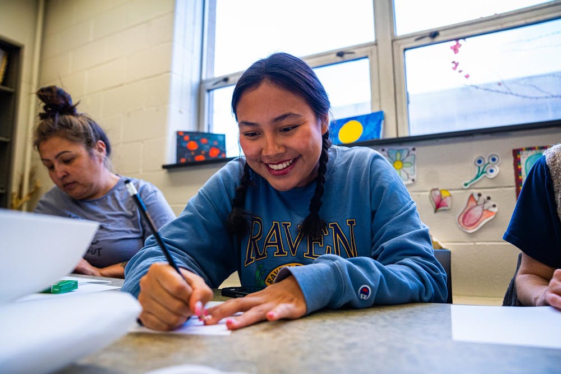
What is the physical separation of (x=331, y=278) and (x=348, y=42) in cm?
181

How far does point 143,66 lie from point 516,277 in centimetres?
238

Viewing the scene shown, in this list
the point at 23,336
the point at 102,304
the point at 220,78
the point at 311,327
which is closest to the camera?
the point at 23,336

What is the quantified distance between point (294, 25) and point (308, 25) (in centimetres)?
10

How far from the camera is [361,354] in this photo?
1.24ft

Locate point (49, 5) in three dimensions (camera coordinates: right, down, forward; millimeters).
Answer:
(-1860, -1461, 3115)

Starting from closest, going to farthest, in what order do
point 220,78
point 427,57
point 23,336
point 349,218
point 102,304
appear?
point 23,336, point 102,304, point 349,218, point 427,57, point 220,78

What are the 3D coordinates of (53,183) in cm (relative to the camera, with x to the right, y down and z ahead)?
(-165, -2, 280)

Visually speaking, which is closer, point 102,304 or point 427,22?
point 102,304

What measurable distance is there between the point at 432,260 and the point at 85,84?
2785mm

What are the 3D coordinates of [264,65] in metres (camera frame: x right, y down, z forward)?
(-0.04, -0.30, 0.97)

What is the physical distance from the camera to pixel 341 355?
374 millimetres

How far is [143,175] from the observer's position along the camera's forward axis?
7.97 ft

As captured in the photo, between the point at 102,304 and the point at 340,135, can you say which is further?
the point at 340,135

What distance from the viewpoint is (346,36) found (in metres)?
2.14

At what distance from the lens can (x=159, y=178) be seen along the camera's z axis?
2.37 meters

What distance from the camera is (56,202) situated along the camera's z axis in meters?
1.71

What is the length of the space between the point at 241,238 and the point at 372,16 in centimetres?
162

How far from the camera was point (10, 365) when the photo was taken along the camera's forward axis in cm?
26

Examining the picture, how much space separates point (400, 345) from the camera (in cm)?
41

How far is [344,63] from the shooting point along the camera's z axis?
212 centimetres

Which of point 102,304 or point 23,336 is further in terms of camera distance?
point 102,304

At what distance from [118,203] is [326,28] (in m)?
1.47
